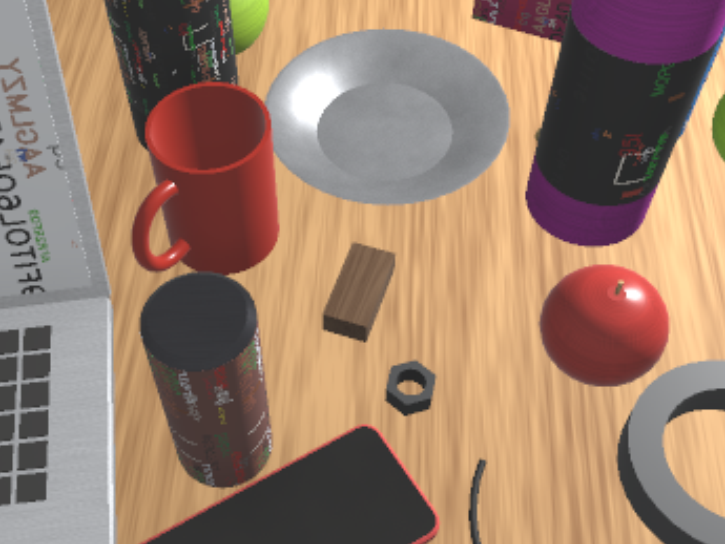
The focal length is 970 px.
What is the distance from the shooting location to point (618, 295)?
525 mm

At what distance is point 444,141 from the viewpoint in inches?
26.32

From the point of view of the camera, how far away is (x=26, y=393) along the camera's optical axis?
21.13 inches

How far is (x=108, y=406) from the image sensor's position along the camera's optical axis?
1.755ft

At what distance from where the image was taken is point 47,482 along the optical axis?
1.663 ft

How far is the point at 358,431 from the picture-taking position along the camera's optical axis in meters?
0.534

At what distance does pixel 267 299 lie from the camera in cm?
59.4

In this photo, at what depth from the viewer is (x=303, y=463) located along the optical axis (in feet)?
1.714

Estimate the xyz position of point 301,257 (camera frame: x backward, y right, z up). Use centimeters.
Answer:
(-61.4, -3.9, 0.9)

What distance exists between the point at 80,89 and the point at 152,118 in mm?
178

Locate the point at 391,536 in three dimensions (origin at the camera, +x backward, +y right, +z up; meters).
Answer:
(-0.500, 0.015, -0.136)

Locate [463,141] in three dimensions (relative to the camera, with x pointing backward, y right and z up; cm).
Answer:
(-66.3, 6.6, 8.7)

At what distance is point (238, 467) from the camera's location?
0.501 metres
